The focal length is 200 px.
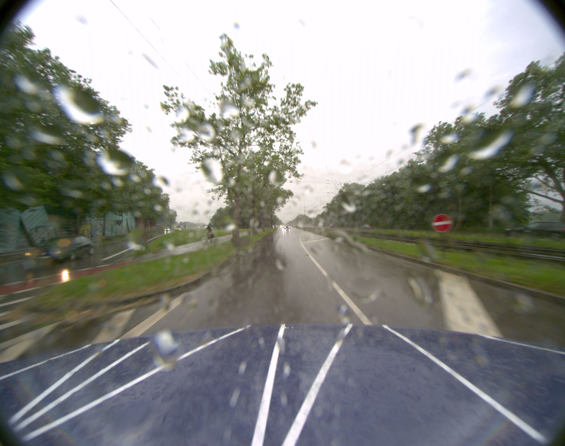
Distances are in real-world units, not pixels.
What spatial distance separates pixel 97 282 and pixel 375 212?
61.5 m

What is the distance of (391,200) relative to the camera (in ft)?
165

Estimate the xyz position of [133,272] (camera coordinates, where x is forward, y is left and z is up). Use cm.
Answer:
(758, 575, -181)

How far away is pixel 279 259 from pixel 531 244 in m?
13.3

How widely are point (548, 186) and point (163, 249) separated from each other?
40.1m

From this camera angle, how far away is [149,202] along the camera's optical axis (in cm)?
4755

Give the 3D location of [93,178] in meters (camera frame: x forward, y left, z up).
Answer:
(19.38, 18.61, 4.60)

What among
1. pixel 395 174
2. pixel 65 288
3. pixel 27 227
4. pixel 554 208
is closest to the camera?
pixel 65 288

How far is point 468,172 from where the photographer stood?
23.1 metres

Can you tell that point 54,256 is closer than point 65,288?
No

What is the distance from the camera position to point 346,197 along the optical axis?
2990 inches

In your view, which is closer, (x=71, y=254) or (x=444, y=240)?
(x=71, y=254)

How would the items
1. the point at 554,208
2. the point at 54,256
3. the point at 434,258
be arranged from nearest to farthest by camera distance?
the point at 434,258 → the point at 54,256 → the point at 554,208

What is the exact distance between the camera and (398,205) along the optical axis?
156ft

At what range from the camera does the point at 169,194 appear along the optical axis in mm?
78044

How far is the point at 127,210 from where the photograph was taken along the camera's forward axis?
46395 mm

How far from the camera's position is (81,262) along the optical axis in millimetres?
11816

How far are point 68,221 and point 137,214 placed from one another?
30.9 metres

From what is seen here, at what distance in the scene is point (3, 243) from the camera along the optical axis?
43.4 ft

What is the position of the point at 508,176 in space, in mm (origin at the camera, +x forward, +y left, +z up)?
(27512, -31151, 6748)

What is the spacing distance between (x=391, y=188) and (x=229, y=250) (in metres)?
49.2

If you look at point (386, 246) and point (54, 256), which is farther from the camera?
point (54, 256)

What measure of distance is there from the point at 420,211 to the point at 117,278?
4682cm
